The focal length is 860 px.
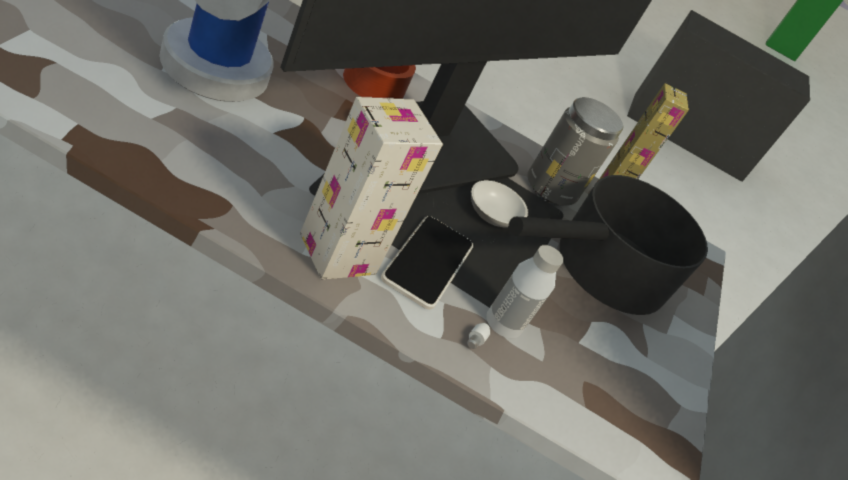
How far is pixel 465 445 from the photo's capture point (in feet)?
5.40

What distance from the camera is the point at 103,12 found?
113.5 cm

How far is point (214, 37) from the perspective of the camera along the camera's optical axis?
3.493ft

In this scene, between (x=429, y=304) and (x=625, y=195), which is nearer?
(x=429, y=304)

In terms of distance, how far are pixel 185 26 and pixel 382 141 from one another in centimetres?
44.8

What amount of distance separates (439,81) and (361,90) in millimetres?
137

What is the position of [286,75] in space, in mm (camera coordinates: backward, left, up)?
(-1196, 192, 230)

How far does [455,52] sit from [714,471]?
67.0cm

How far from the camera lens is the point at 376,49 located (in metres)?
0.99

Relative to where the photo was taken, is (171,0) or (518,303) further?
(171,0)

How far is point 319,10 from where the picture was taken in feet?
2.92

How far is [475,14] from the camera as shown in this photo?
1042 mm

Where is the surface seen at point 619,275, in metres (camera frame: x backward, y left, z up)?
(-1.075, -0.245, -0.045)

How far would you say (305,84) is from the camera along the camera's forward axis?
3.933 ft

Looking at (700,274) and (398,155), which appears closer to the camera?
(398,155)

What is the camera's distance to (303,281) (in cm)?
93.0

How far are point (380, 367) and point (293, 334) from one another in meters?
0.18

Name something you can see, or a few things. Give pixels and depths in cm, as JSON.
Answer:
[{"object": "box", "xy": [369, 186], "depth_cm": 85.7}, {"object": "bottle", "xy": [524, 293], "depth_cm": 94.5}]
